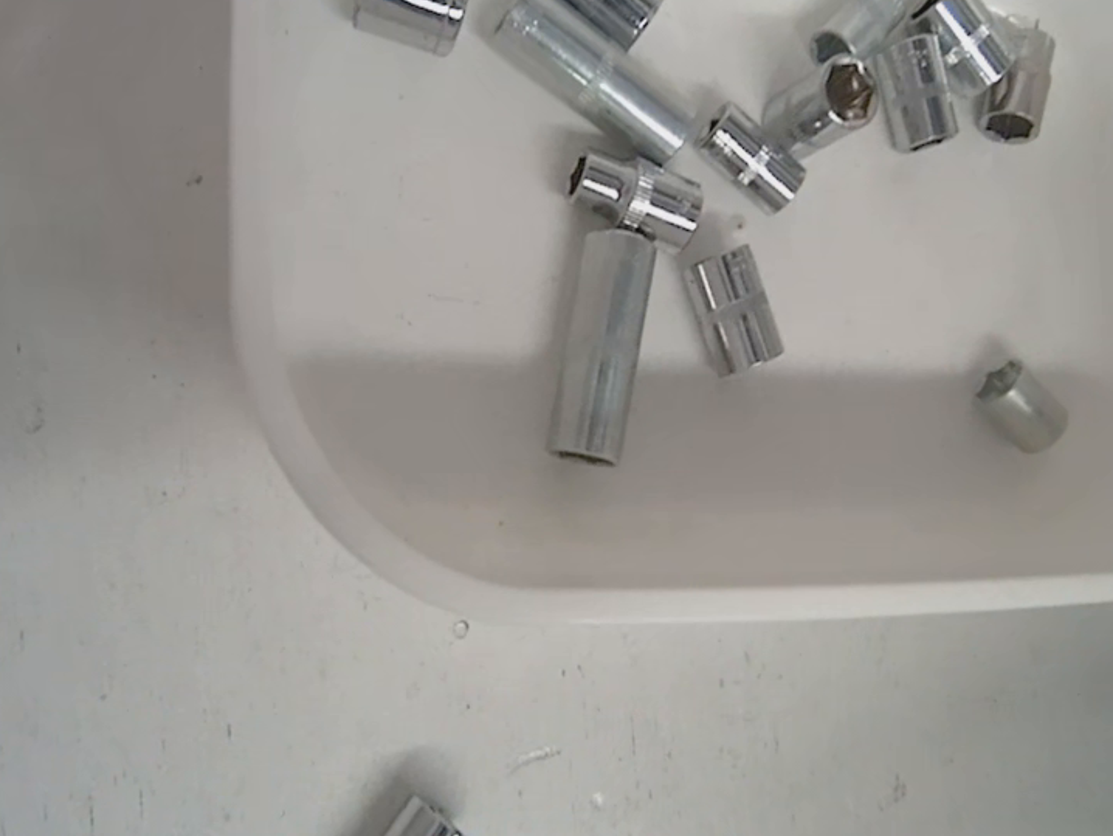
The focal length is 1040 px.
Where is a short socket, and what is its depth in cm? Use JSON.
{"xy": [625, 191], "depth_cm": 25.0}
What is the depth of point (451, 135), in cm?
24.2
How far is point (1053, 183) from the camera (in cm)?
30.4
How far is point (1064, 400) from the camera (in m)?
0.29
